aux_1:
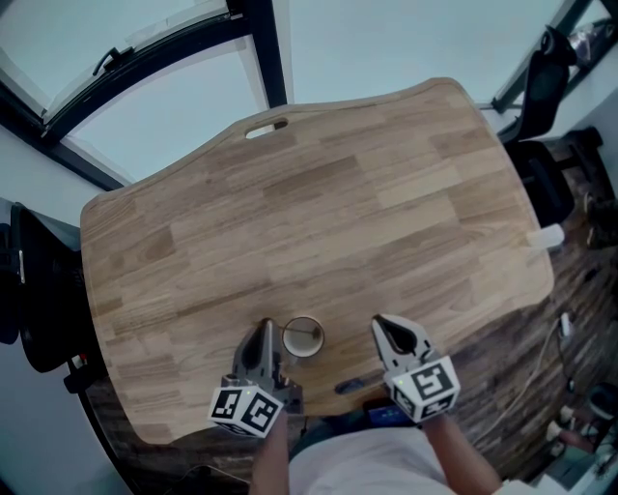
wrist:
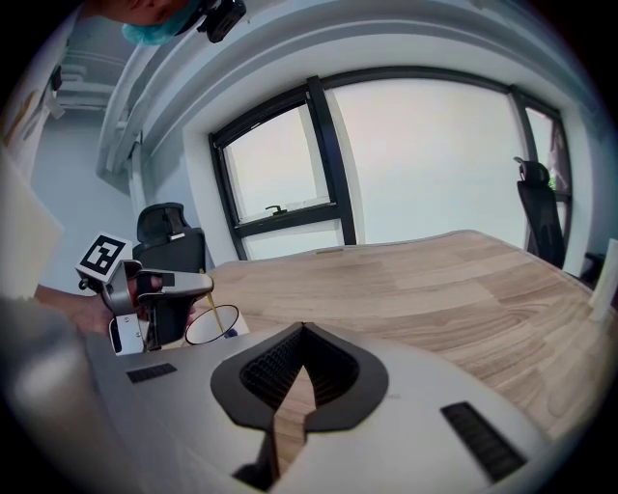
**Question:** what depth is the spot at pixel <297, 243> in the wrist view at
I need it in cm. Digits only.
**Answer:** 106.6

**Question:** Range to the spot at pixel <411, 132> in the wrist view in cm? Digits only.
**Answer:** 62.7

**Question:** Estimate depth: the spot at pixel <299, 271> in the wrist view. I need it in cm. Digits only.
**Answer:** 48.3

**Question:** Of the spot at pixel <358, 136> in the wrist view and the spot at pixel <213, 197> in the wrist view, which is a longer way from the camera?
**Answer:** spot at pixel <213, 197> in the wrist view

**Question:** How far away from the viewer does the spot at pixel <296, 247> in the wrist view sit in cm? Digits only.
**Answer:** 107.7

